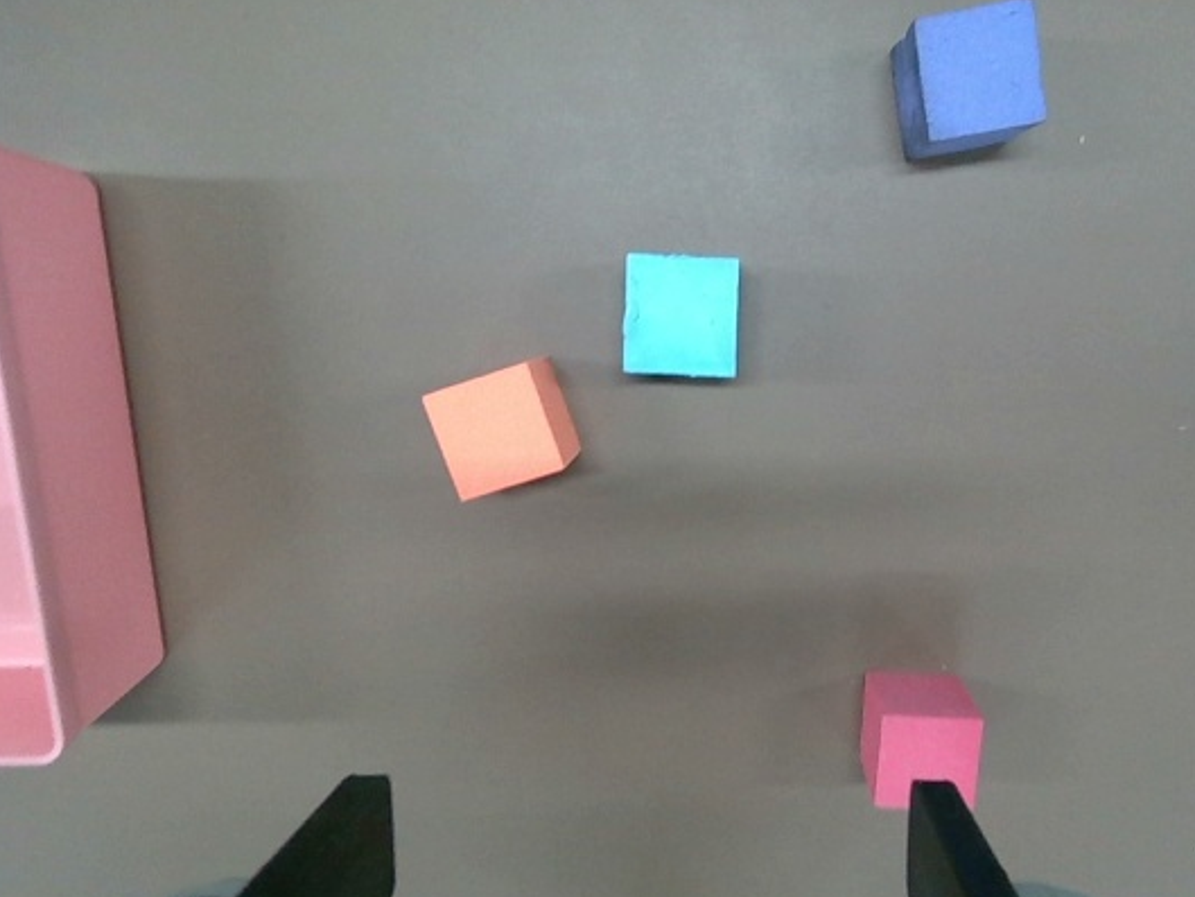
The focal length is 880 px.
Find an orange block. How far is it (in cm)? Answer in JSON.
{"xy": [504, 425], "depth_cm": 46.1}
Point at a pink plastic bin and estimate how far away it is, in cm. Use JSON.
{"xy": [66, 581], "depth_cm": 45.7}
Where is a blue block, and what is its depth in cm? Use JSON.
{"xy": [965, 64], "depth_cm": 42.4}
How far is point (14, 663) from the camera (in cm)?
55.0
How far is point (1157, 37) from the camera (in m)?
0.476
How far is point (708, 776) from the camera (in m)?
0.565
